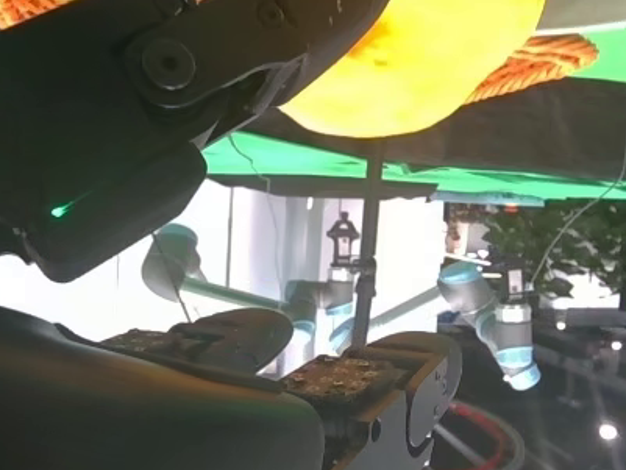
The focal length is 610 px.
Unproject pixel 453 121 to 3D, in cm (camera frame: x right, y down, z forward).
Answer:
(21.6, -17.5, 93.0)

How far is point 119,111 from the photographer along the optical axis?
7.9 centimetres

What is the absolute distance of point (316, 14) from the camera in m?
0.099

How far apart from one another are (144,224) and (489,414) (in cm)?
572.6

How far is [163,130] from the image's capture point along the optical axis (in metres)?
0.082

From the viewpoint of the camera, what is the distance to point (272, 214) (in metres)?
1.903

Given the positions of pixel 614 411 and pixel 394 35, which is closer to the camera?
pixel 394 35

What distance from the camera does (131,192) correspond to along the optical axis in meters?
0.080

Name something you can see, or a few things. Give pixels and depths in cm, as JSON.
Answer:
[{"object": "bread", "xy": [450, 5], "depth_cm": 17.4}]

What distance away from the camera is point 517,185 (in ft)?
3.558

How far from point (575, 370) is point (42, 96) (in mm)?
5638

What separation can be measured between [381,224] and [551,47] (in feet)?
5.414

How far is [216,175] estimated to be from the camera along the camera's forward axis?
124.7 centimetres

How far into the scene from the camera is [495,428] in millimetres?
5297

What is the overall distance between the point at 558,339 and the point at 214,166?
4.772m

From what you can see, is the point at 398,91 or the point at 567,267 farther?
the point at 567,267

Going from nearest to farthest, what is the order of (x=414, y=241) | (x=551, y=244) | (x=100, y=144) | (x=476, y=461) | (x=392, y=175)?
(x=100, y=144) → (x=392, y=175) → (x=414, y=241) → (x=551, y=244) → (x=476, y=461)

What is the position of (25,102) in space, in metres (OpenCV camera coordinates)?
(-0.034, -0.016, 0.073)
